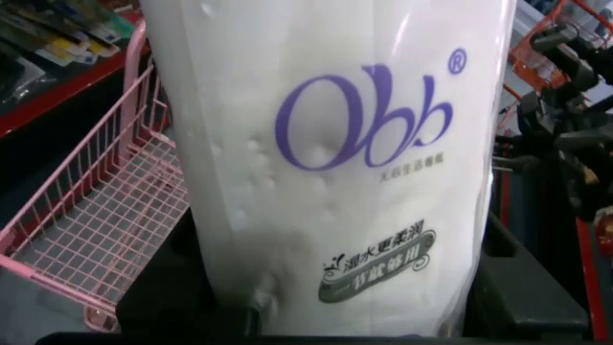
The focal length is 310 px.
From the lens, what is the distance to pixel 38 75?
0.795 metres

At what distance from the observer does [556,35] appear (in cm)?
131.5

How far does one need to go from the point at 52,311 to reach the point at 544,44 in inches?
82.87

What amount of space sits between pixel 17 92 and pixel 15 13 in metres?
0.259

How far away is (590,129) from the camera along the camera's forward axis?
0.917m

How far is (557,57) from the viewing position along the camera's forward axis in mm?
1366

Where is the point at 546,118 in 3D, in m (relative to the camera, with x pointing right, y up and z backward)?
(0.925, 0.218, -1.180)

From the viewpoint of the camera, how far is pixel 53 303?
98.6 centimetres

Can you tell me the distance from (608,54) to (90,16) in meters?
2.002

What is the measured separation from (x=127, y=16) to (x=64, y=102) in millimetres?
360

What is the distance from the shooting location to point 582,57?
1.374 meters

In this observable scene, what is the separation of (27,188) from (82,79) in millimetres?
432

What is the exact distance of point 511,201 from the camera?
6.416 feet

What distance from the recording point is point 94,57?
89.7cm

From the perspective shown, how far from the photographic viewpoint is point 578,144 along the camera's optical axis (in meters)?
0.915

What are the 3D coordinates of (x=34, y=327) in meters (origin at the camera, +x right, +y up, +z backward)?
(-0.805, -0.452, -0.941)

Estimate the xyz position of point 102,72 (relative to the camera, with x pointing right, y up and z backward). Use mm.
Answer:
(-589, 303, -913)

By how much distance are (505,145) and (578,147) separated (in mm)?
479
